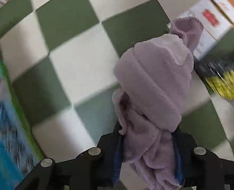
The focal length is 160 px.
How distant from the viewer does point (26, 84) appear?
199 mm

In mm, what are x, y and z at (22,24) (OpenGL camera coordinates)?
(-143, 95, -192)

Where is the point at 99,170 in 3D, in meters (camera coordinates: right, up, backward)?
(-0.010, -0.037, -0.075)

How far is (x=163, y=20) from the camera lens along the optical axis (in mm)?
180

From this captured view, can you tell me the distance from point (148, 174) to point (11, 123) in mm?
170

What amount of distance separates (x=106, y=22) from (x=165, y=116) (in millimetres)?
145

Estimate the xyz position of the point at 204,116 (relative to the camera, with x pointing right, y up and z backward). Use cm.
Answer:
(11.2, -3.1, -18.9)

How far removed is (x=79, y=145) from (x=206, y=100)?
0.174 meters

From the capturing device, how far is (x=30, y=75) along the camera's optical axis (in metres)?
0.198

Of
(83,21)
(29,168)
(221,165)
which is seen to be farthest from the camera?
(83,21)

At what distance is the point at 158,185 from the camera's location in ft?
0.323

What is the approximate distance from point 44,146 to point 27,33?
157 mm

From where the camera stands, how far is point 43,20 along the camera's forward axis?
7.45 inches

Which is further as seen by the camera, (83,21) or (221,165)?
(83,21)

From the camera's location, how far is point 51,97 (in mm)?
199

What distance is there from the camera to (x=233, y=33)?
0.569 feet

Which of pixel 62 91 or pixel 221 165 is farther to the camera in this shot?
pixel 62 91

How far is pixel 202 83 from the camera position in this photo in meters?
0.185

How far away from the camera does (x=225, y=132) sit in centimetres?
18.9

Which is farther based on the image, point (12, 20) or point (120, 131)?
point (12, 20)

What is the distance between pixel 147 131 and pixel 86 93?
0.391ft

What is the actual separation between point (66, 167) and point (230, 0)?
27.9 cm

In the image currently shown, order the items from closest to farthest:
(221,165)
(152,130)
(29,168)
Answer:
1. (221,165)
2. (152,130)
3. (29,168)
